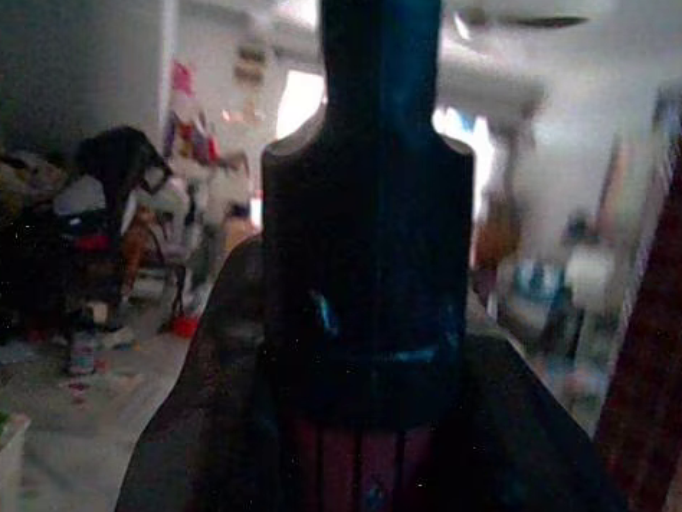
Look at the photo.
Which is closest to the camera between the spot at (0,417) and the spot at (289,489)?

The spot at (289,489).

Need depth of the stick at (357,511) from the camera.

Approx. 0.068 meters.

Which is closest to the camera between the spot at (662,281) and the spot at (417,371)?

The spot at (417,371).

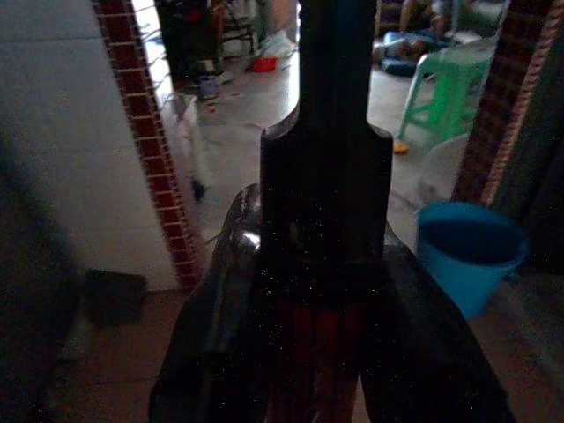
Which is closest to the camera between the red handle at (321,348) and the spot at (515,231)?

The red handle at (321,348).

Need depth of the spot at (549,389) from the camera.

Approx. 0.836 meters.

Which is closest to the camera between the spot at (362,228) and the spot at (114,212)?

The spot at (362,228).

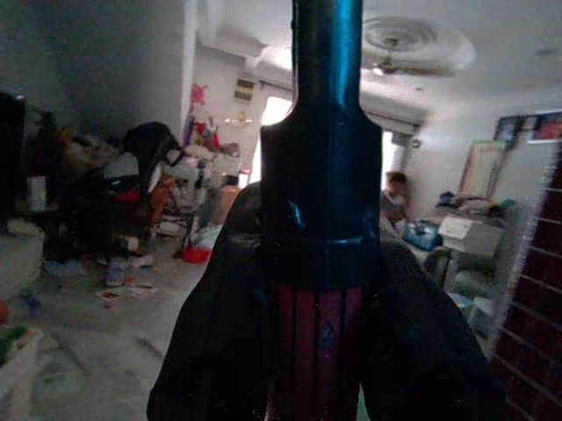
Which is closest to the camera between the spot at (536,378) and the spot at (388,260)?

The spot at (388,260).

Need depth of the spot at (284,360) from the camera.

Approx. 0.070 meters.

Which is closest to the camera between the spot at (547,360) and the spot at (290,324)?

The spot at (290,324).

